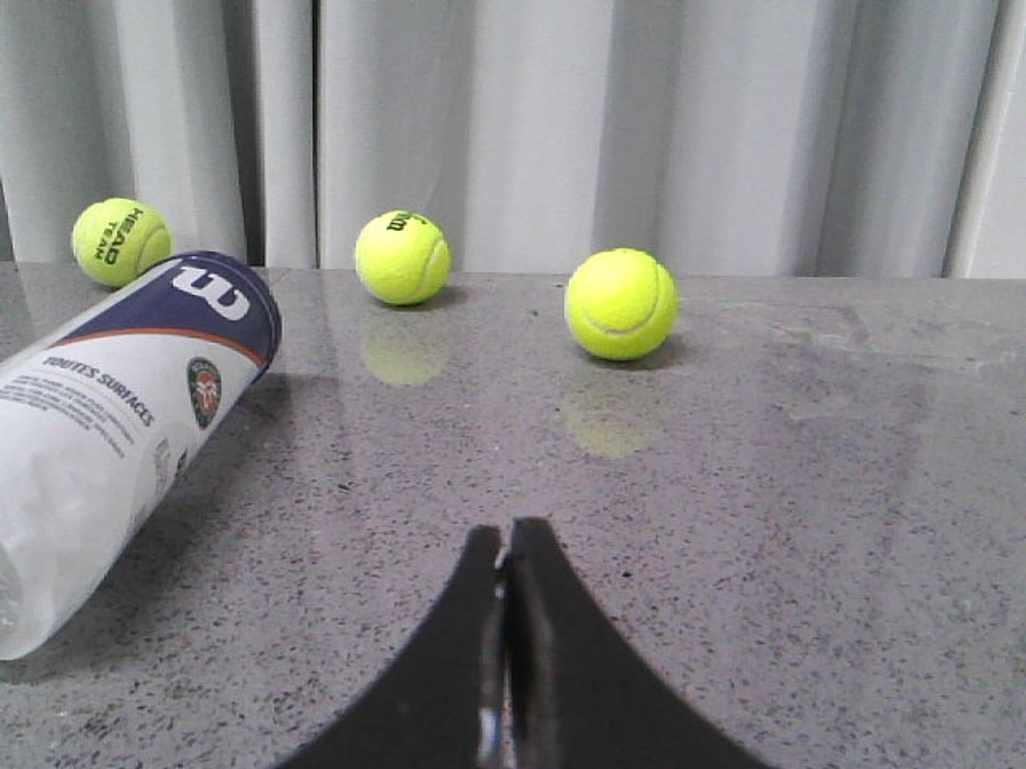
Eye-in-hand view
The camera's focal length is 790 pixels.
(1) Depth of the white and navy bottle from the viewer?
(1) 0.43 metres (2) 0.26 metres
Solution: 2
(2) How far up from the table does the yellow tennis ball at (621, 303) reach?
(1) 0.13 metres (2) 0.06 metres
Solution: 2
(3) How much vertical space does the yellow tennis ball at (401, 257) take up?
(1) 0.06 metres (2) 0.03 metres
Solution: 1
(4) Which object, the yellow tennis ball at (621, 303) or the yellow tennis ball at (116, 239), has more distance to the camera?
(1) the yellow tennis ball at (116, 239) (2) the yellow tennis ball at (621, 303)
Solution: 1
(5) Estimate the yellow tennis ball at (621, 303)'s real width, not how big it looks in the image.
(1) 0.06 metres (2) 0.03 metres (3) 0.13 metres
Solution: 1
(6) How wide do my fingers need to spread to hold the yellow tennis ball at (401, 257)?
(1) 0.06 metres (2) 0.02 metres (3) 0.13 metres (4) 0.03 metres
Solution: 1
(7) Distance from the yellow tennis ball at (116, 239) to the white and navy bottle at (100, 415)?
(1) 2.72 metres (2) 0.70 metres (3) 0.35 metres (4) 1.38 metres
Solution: 3
